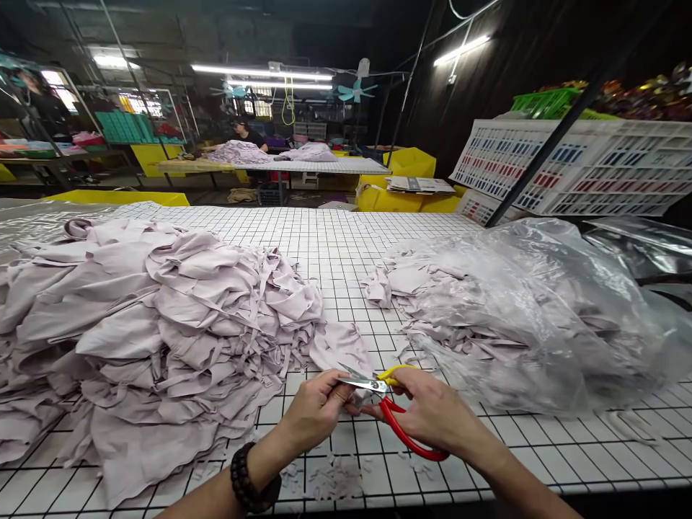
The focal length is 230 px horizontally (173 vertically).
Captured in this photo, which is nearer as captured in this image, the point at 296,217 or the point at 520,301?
the point at 520,301

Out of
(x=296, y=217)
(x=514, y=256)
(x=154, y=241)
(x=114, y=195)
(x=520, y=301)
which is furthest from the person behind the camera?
(x=114, y=195)

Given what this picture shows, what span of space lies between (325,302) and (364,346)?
0.18 metres

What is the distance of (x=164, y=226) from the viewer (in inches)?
19.62

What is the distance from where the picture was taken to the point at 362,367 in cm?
44.8

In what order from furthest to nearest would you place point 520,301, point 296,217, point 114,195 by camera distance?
1. point 114,195
2. point 296,217
3. point 520,301

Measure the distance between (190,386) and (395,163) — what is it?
8.830 ft

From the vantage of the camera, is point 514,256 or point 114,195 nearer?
point 514,256

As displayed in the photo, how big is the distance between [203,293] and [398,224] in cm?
99.6

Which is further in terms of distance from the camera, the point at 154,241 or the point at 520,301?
the point at 520,301

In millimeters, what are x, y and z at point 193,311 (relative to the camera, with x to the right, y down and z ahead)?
(-239, 108, 329)

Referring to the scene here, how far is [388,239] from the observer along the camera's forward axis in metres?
0.98

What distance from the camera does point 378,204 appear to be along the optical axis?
1924 millimetres

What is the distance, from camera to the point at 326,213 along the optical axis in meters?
1.20

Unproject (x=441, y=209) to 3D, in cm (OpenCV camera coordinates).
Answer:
(74.0, -52.3, 189.1)

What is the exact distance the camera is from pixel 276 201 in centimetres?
262.3

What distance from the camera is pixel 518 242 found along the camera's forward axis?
645mm

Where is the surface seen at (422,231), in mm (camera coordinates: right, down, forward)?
(353, -173, 1121)

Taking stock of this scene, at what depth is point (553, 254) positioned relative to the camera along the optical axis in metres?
0.58

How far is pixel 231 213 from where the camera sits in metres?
1.08

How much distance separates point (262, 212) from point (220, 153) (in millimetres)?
1963

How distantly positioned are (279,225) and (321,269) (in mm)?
428

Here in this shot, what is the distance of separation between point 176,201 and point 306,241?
106.2 centimetres
